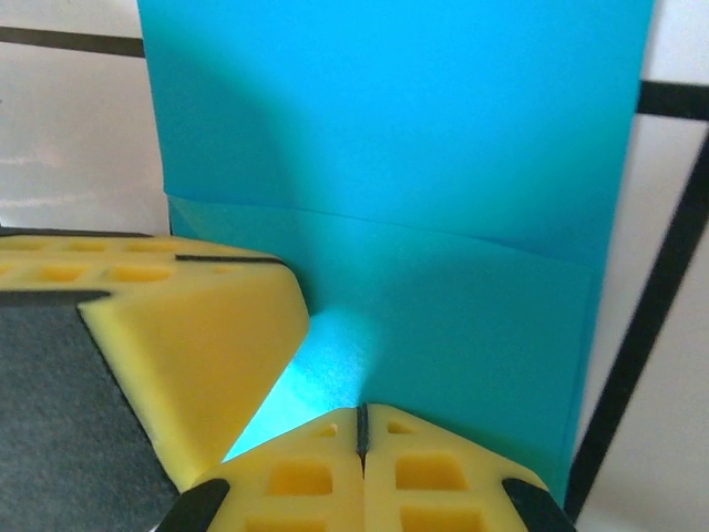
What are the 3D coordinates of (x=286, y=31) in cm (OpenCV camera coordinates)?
(-1.2, -4.2, 7.7)

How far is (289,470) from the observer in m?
0.071

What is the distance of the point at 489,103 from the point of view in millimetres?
63

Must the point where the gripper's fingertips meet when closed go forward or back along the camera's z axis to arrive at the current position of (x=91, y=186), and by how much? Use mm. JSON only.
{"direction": "forward", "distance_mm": 29}

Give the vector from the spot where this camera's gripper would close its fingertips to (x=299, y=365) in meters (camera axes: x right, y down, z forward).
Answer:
(-0.014, -0.013, 0.006)

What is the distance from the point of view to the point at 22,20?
11.6 centimetres

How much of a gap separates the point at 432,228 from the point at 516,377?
2.9cm

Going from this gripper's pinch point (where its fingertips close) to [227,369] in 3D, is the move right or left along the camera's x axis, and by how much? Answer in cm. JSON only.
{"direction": "left", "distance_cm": 2.3}

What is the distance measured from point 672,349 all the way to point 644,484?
2.4 cm

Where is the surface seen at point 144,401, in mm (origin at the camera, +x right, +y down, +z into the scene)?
(-30, 19, 62)

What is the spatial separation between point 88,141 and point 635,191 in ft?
0.415

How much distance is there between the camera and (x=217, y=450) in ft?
0.230

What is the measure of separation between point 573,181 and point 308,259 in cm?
5.0

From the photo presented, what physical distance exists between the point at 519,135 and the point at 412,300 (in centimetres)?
3.3

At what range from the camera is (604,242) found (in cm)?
6.1

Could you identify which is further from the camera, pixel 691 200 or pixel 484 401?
pixel 484 401

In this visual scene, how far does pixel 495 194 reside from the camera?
67mm

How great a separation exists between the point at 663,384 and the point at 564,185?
0.032 m

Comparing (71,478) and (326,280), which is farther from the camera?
(326,280)

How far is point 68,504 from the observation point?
6.2 cm

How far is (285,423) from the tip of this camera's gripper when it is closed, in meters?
0.024

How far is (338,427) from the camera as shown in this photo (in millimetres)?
81

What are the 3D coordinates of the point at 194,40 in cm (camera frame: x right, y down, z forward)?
(-3.2, -4.7, 8.8)

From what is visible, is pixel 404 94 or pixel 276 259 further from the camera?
pixel 276 259

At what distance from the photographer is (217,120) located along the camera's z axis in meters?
0.091
